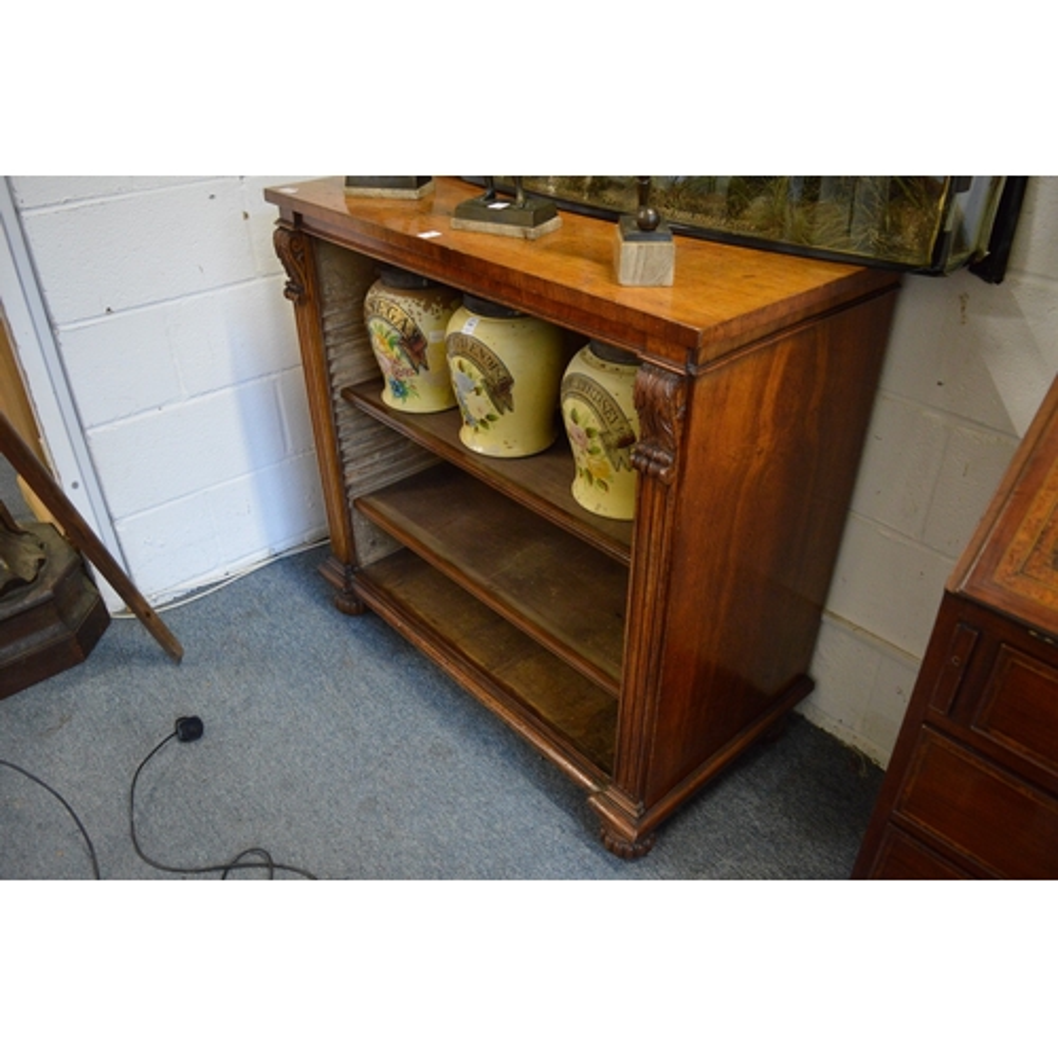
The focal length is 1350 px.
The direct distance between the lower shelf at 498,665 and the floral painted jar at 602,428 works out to 0.7 meters.
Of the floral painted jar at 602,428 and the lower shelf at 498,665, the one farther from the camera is the lower shelf.
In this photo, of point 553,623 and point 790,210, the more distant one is point 553,623.
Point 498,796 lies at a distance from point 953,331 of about 1.2 meters.
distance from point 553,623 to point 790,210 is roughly 0.9 meters
